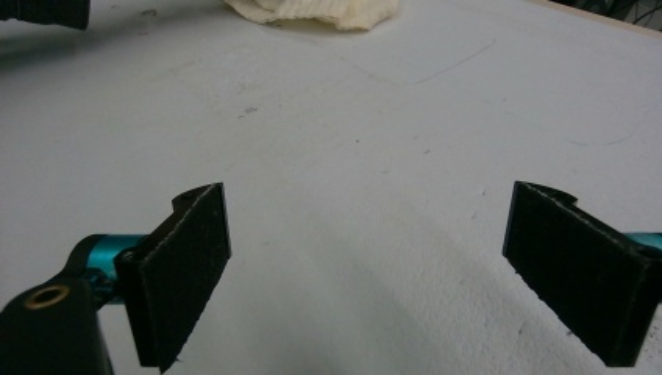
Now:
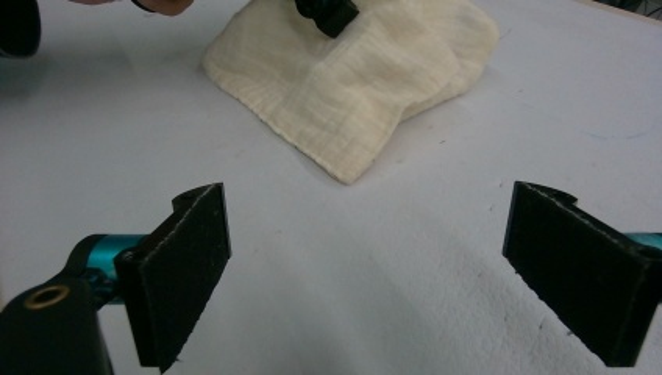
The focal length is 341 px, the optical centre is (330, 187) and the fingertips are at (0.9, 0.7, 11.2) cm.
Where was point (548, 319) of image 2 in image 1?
[529, 324]
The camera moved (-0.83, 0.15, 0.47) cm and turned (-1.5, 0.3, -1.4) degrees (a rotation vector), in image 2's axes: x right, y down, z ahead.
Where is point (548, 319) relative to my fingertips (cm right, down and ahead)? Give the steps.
In image 1: (529, 324)
Lens distortion: small
With the camera's turn undone = (529, 324) rotated by (1.5, -0.3, 1.4) degrees = (521, 318)
Parallax in x = 521 − 548 = -27 px
Pixels from centre = 521 − 330 = 191 px
Depth = (focal length × move right − pixels from centre × move ahead) / parallax = (341 × (-0.83) − 191 × 0.47) / (-27) = (-283.03 − 89.77) / (-27) = -372.8 / (-27) = 13.8 cm
Right of the camera = (x − centre x) × depth / focal length = (548 − 330) × 13.8 / 341 = 8.8 cm
Down from the camera = (y − centre y) × depth / focal length = (319 − 187) × 13.8 / 341 = 5.3 cm
Offset = (right, down, depth) − fingertips = (8.8, 5.3, 13.8) − (0.9, 0.7, 11.2) = (7.9, 4.6, 2.6) cm
If I closed now, would that point be between the fingertips? no
